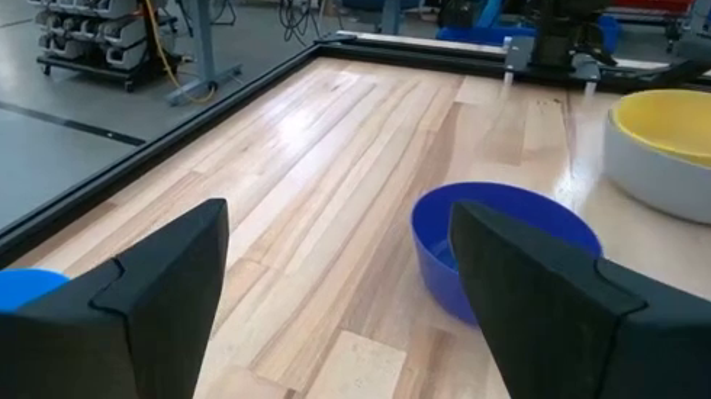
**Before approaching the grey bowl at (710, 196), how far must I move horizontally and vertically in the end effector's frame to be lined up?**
right by 31.2 cm, down by 11.0 cm

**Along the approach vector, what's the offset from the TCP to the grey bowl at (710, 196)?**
23.4 cm

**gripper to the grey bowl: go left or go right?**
right

